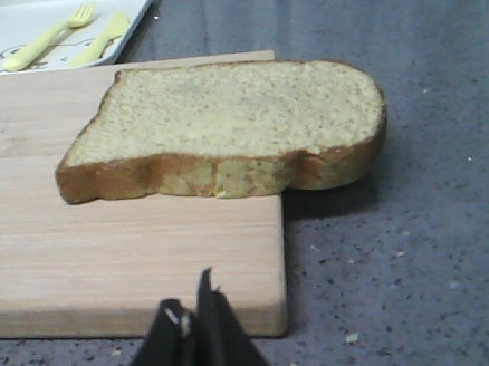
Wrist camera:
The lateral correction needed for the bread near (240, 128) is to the right.
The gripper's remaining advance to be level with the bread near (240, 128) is 14.7cm.
